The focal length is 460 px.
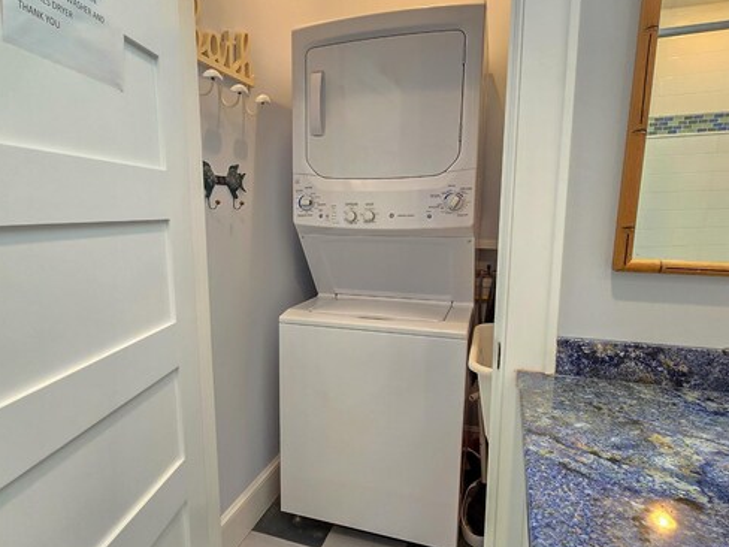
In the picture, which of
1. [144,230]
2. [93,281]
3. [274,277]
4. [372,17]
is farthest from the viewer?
[274,277]

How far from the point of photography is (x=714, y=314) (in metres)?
1.01

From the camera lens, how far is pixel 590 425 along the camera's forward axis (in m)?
0.85

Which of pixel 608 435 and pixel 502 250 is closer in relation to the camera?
pixel 608 435

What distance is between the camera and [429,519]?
1730 mm

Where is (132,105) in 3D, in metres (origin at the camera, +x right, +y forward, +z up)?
(-0.48, 0.91, 0.34)

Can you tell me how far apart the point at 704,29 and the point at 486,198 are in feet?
4.30

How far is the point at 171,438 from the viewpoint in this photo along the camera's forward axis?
42.9 inches

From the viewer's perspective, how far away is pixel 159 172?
1002mm

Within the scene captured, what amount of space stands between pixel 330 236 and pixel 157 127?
97 centimetres

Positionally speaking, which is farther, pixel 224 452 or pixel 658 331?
pixel 224 452

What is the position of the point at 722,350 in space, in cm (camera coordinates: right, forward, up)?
(72, 99, -16)

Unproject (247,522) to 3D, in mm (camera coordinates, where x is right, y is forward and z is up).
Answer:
(-493, 1858, -1040)

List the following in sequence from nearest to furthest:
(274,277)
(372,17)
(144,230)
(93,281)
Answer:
(93,281), (144,230), (372,17), (274,277)

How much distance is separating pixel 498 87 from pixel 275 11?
1.07 m

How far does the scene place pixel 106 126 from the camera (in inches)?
32.9

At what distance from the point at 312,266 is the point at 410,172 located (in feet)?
2.06

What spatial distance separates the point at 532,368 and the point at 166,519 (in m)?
0.94

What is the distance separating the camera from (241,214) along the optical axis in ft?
5.72

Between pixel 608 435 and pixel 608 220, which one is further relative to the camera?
pixel 608 220

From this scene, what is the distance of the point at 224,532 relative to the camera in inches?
66.7

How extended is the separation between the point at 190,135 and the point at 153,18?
11.0 inches

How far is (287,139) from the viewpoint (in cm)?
209
